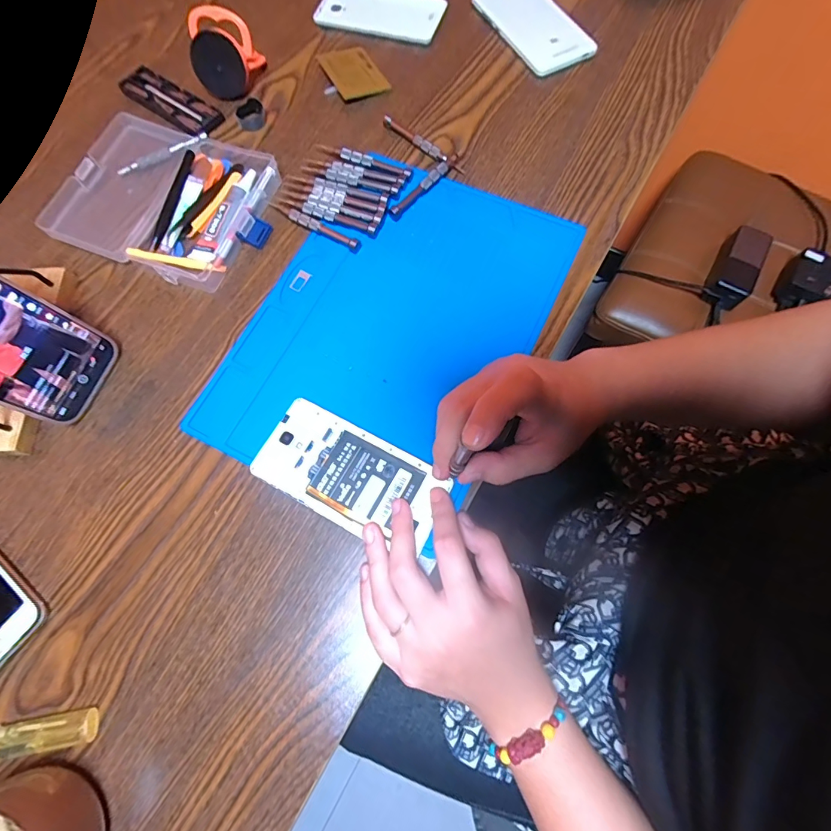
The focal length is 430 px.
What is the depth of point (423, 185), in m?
0.404
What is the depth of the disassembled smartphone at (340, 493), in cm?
32.0
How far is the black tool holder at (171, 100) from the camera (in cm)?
46.3
